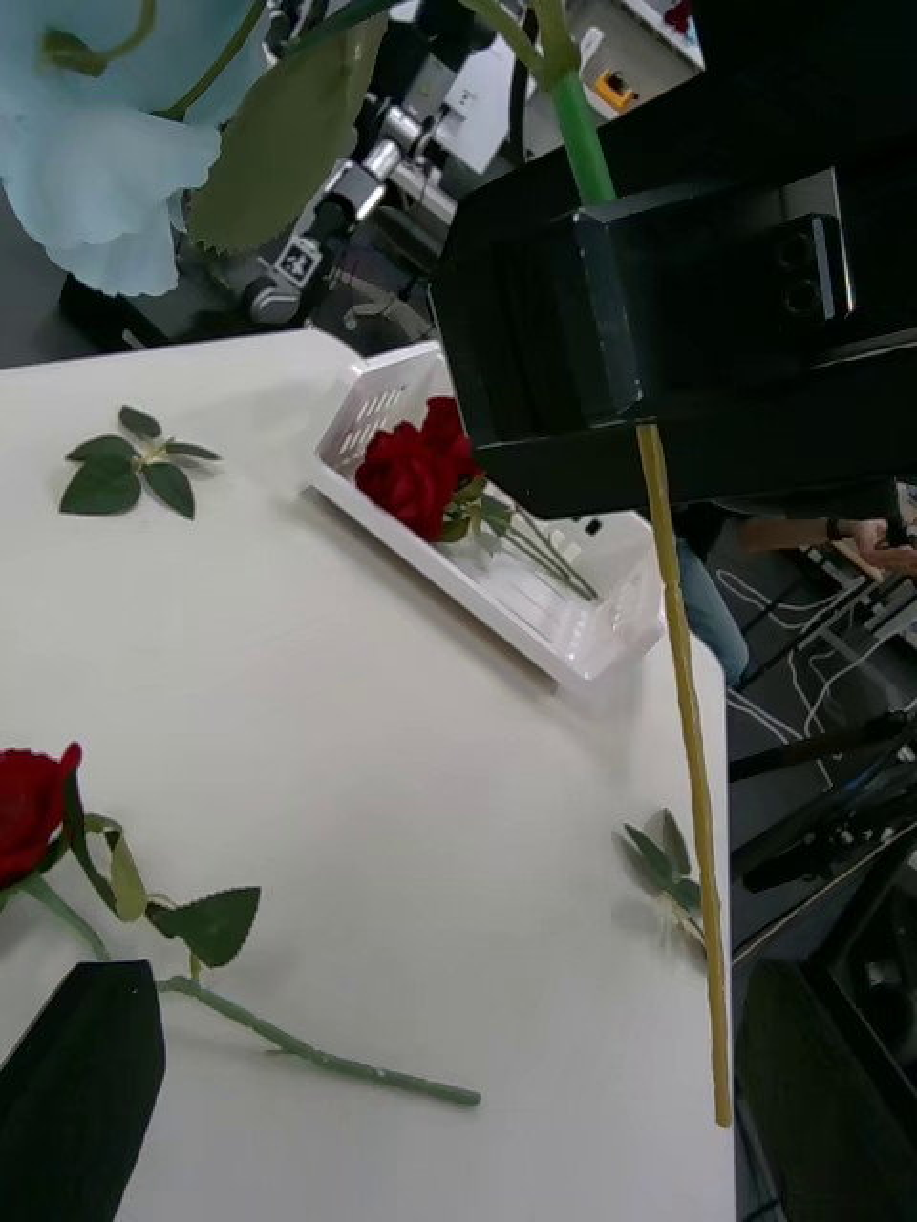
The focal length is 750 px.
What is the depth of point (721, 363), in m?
0.110
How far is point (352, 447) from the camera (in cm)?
75.9
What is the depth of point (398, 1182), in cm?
33.3
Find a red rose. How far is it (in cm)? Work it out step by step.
Position in the image: (400, 472)
Endpoints: (384, 509), (438, 455)
Size in the image = sqrt((438 - 384)^2 + (509 - 455)^2) = 76 px
Real size ≈ 7.0 cm
Depth = focal length * real size / size in the image = 750 * 7.0 / 76 = 69.1 cm
